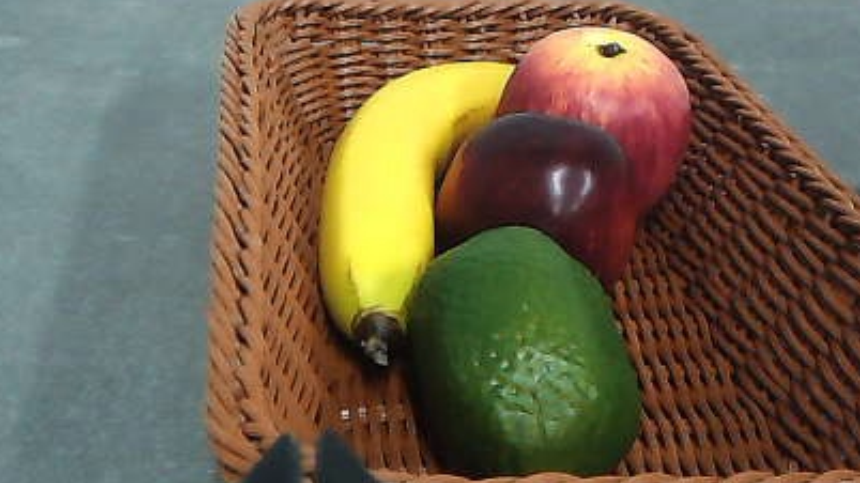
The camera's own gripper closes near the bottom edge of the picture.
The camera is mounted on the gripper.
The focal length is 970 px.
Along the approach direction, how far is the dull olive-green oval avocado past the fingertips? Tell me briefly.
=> About 10.6 centimetres, forward only.
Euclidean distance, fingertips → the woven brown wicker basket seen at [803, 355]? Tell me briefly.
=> Around 21.9 centimetres to the woven brown wicker basket.
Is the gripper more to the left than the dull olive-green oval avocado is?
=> Yes
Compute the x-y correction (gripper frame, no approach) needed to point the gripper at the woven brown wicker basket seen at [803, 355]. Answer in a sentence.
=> It's 14.4 centimetres right and 6.4 centimetres down in the gripper's frame.
